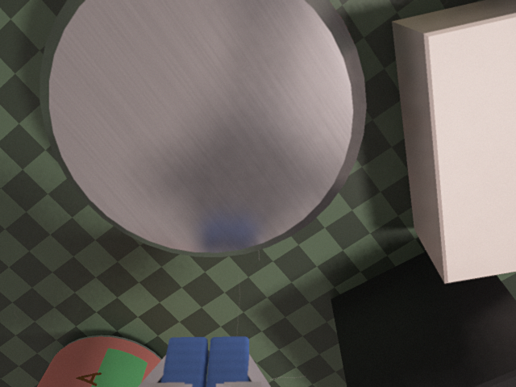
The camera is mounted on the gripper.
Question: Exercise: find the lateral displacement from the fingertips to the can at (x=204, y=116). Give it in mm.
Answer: left 1 millimetre

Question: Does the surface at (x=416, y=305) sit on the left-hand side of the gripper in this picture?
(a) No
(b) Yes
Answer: (a)

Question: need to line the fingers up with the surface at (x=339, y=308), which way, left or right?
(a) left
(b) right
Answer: (b)

